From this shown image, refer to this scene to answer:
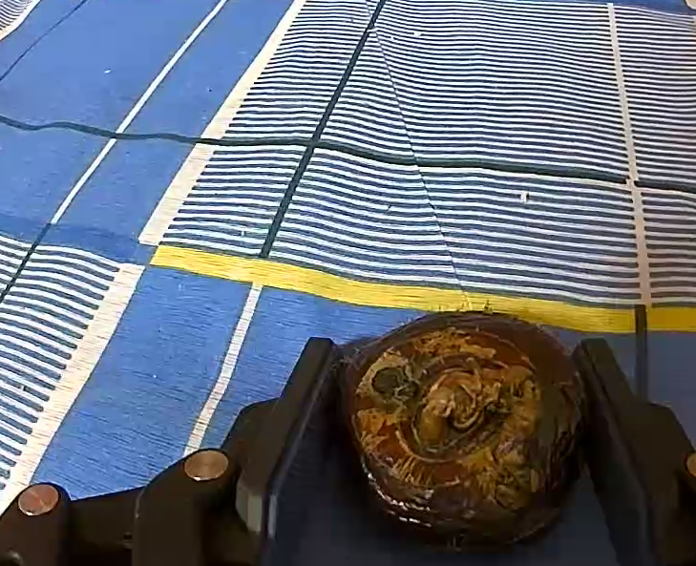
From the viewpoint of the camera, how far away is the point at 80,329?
0.468 ft

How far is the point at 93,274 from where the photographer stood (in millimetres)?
154

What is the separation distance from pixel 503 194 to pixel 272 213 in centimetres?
6.3

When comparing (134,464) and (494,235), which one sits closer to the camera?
(134,464)

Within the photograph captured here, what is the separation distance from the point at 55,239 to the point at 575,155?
158mm

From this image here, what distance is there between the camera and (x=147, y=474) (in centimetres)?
11.6

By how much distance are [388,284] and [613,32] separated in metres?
0.141

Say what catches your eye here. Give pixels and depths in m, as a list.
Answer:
- dark mottled fruit (462,429): 0.093 m
- desk (468,102): 0.178 m

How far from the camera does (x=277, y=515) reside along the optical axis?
7.8 cm

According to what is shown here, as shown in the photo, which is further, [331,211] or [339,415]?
[331,211]

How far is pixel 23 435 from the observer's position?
12.4cm

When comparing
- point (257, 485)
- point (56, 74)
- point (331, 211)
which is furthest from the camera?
point (56, 74)

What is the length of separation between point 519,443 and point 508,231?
0.223ft

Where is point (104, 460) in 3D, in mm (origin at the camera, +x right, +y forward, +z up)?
(-55, 119, -40)

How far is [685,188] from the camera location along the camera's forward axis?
0.471ft

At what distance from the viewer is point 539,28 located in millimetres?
199

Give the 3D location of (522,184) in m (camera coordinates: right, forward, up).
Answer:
(0.047, 0.153, 0.026)

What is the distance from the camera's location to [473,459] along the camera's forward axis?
9.1 cm
